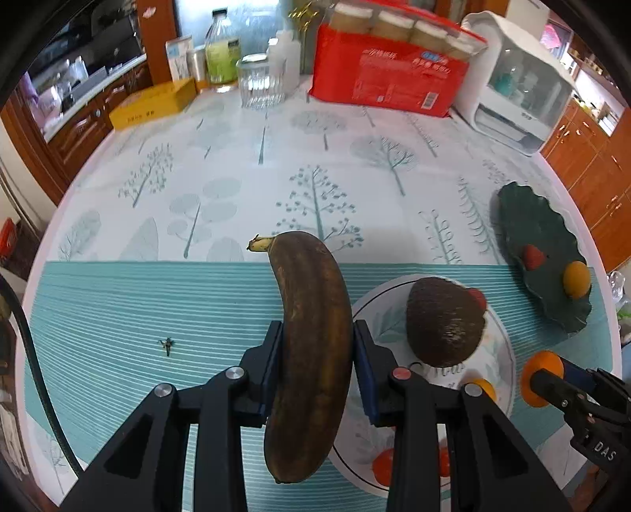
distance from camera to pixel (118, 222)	21.7 centimeters
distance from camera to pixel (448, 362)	13.9 centimeters
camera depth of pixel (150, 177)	25.2 centimeters
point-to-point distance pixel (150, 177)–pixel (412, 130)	40.2 centimeters
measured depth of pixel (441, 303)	14.1 centimeters
